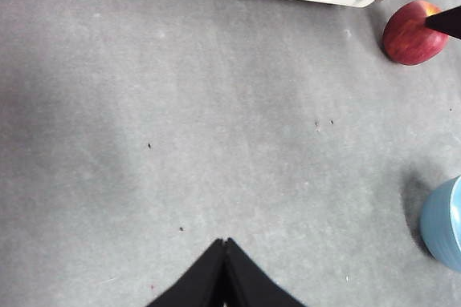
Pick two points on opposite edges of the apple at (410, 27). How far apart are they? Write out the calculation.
True span ≈ 7.5 cm
Edge pixels: (404, 5), (421, 62)
Apparent span = √((421 - 404)² + (62 - 5)²) = 59 px
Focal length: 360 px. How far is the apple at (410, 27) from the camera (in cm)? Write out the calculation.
Depth = focal length · true span / apparent span = 360 · 7.5 / 59 = 45.8 cm
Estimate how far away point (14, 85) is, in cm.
26.3
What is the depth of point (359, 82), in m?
0.449
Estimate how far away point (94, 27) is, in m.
0.301
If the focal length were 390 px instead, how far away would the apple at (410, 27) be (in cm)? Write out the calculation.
Depth = focal length · true span / apparent span = 390 · 7.5 / 59 = 49.6 cm
